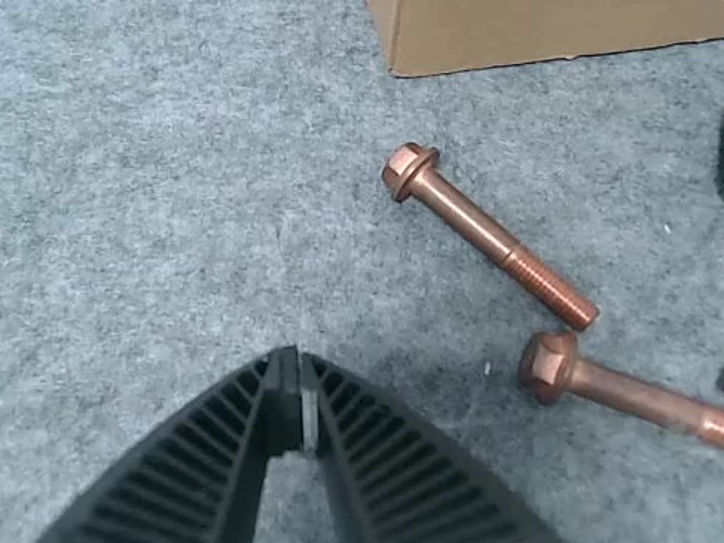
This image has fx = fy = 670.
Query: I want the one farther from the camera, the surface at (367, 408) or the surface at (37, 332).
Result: surface at (37, 332)
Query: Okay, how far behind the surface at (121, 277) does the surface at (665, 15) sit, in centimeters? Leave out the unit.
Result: 4.1
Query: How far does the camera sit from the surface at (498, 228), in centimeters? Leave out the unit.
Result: 20.0
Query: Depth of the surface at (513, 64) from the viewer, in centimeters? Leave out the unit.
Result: 24.4
